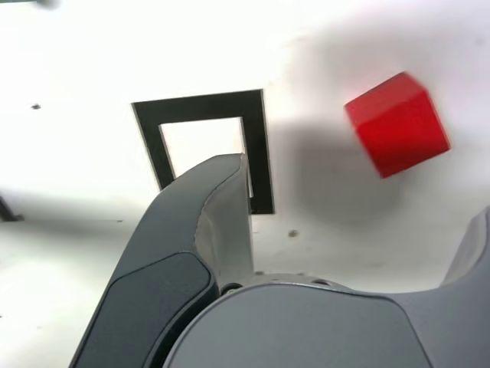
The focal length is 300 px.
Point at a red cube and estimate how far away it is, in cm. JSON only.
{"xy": [397, 125], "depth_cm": 16.0}
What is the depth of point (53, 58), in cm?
20.9
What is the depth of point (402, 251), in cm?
25.8
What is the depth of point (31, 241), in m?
0.323
